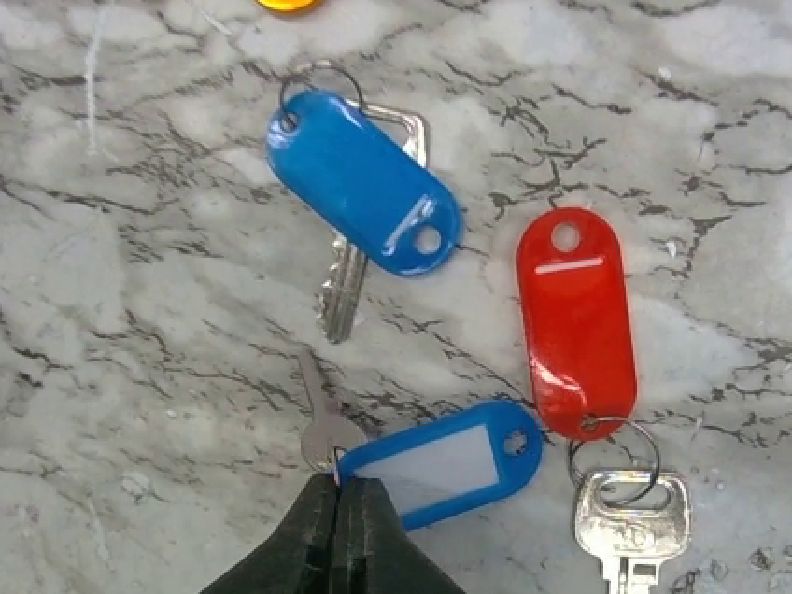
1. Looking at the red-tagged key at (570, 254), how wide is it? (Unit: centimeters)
2.1
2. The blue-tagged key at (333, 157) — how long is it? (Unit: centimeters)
4.9
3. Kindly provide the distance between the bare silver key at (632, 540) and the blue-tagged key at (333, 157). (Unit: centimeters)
10.6
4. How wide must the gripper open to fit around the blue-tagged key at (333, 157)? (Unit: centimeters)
2.2
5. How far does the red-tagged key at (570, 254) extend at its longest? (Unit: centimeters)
4.8
